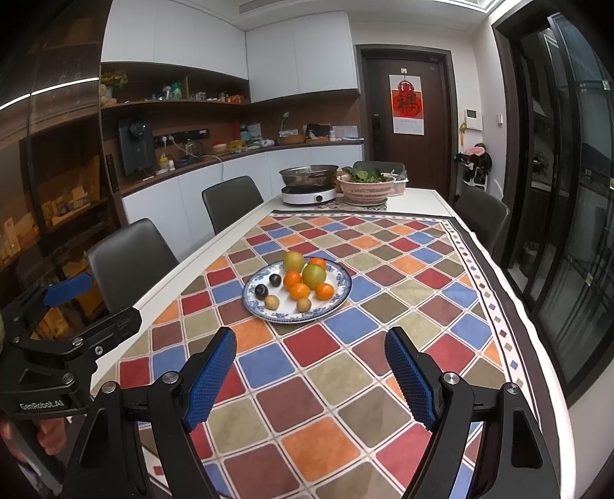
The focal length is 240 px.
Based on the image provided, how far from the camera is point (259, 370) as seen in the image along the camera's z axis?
31.1cm

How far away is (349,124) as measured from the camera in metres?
1.968

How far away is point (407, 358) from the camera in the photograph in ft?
0.284

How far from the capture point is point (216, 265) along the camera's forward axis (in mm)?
595

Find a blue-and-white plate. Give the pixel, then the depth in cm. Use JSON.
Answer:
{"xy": [337, 301], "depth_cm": 41.3}

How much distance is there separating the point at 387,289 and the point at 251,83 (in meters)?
2.284

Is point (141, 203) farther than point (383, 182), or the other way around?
point (141, 203)

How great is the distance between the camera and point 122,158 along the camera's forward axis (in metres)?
0.999

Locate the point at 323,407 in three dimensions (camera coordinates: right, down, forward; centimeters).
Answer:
(1.6, 17.6, 25.4)

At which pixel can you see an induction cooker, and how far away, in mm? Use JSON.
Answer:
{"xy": [309, 196], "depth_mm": 931}

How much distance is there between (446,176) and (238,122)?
227.4cm

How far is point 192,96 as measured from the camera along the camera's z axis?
54.68 inches

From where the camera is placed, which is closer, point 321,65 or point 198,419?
point 198,419

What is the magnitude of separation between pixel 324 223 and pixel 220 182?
1.023 meters

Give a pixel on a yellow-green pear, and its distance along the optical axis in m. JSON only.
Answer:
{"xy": [294, 261], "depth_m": 0.500}

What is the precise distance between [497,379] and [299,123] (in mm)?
2455

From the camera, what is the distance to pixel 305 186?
0.950 m

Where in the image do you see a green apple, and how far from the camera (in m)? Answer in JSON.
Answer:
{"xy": [314, 276], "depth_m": 0.446}

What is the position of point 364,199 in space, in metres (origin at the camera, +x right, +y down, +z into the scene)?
(0.212, -0.253, 0.887)

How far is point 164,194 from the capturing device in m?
1.027

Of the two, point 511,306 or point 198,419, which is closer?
point 198,419
